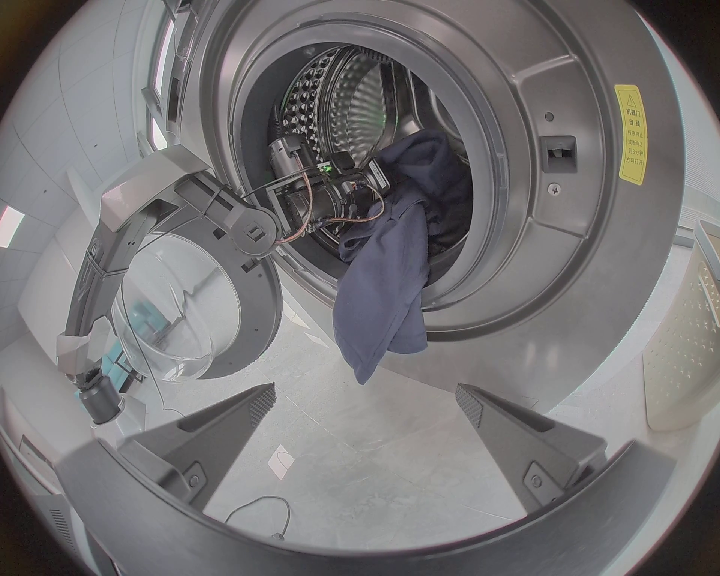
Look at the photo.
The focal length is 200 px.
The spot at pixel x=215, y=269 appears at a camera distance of 290 mm.
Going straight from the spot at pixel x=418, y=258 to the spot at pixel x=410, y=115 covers 295 mm.
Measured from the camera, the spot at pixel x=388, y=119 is 311 mm away.
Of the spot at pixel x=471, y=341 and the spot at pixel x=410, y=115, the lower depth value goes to the spot at pixel x=471, y=341.
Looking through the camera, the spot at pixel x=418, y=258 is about 219 mm away.
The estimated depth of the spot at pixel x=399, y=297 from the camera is 214 mm.
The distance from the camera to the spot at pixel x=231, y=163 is 224 mm.
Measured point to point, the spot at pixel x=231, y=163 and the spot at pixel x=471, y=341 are 412 mm apart.
